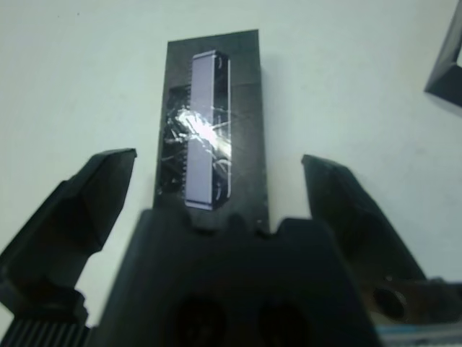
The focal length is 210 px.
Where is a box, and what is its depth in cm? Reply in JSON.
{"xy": [211, 158], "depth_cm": 10.1}
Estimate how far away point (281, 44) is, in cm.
14.2
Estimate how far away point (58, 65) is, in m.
0.176
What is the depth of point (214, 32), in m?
0.155
